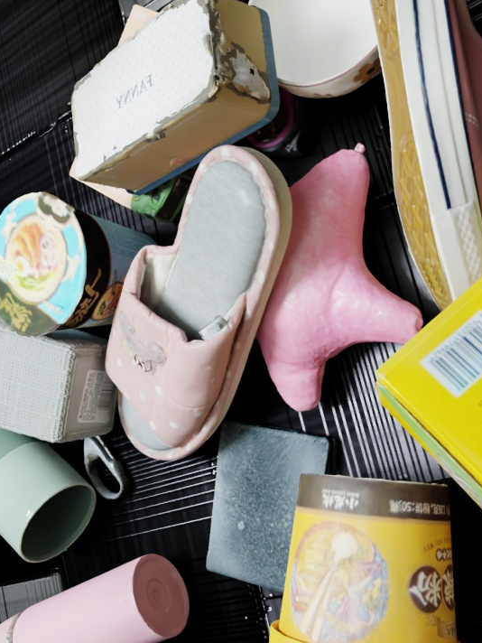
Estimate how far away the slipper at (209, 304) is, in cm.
58.5
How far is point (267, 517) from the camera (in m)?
0.608
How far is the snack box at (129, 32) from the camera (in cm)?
70.4
